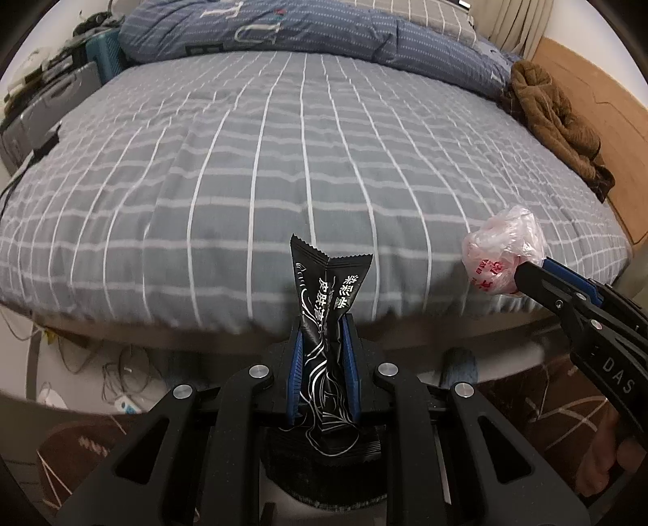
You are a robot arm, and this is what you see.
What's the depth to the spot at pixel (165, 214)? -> 17 cm
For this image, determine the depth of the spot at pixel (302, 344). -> 10 cm
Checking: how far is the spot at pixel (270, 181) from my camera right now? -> 20 cm
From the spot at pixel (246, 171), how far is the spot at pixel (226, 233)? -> 7 cm
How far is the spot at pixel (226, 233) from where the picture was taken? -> 18 cm
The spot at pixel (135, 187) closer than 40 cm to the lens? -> Yes
